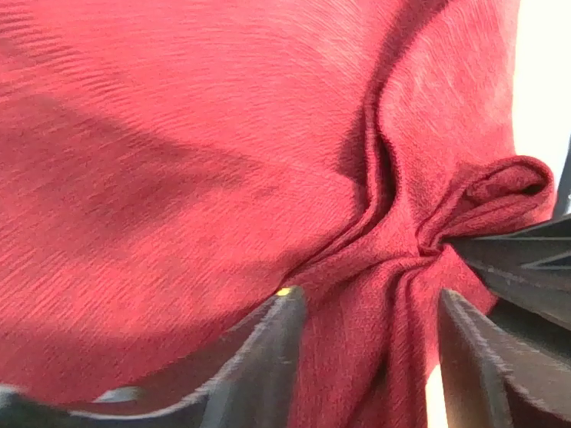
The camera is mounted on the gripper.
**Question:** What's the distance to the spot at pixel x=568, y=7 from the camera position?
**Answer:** 25.1 cm

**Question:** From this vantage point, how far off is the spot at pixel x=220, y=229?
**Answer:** 14.1 cm

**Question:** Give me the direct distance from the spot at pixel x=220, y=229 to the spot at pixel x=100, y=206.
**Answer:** 3.2 cm

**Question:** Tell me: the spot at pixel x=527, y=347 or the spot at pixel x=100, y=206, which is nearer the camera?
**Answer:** The spot at pixel x=527, y=347

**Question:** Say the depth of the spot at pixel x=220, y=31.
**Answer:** 13.4 cm

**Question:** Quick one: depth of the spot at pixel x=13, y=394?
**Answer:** 4.1 cm

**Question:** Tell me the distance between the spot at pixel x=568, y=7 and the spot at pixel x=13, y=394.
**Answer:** 29.9 cm

